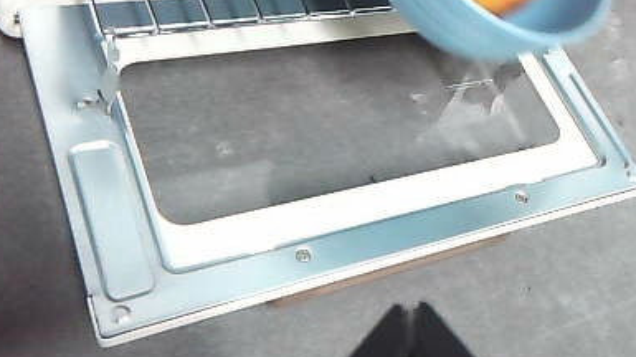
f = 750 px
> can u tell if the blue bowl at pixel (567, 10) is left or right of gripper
right
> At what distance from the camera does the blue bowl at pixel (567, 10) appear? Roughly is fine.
~38 cm
